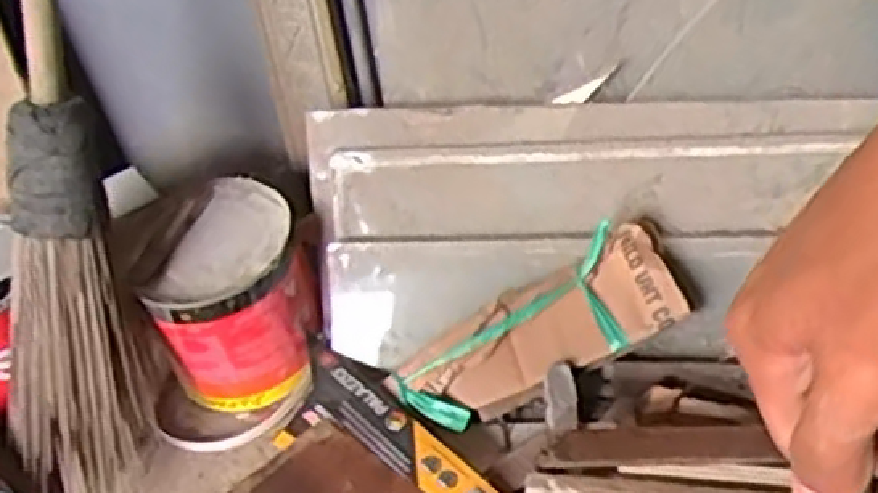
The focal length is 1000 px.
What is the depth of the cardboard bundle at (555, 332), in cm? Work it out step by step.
Endpoints: (407, 406), (664, 257)
Physical size ≈ 25.7 cm
Size in the image = sqrt((664 - 407)^2 + (406 - 257)^2) = 297 px
Depth = focal length * physical size / size in the image = 1000 * 25.7 / 297 = 86.5 cm
